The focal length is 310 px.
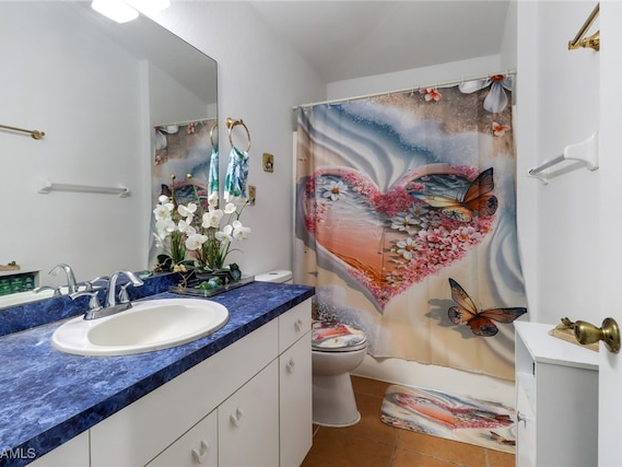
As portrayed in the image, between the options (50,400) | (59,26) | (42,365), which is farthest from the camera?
(59,26)

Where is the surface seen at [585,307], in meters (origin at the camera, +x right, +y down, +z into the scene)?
(0.93, 0.25, 1.04)

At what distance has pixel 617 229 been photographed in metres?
0.57

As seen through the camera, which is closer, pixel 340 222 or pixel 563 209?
pixel 563 209

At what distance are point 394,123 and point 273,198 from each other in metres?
0.95

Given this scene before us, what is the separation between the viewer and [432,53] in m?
2.36

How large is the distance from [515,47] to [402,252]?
1.32 meters

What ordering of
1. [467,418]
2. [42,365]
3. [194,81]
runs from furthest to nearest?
[467,418]
[194,81]
[42,365]

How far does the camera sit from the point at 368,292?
2.15 metres

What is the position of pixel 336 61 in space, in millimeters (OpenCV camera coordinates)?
(205, -1396, 2506)

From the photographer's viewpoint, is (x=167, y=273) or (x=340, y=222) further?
(x=340, y=222)

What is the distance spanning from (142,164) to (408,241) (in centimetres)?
157

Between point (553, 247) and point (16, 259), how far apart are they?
199 centimetres

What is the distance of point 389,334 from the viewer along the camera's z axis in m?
2.12

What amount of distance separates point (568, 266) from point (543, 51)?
3.46 feet

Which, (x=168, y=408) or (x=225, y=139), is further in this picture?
(x=225, y=139)

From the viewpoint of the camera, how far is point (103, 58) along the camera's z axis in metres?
1.10

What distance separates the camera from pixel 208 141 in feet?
5.10

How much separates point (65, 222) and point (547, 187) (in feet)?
6.48

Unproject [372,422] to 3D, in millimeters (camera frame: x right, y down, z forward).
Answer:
(352, 1087, 1771)

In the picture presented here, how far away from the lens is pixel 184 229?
1.33 meters

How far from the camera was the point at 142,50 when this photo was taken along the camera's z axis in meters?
1.25

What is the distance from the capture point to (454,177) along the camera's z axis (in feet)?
6.24
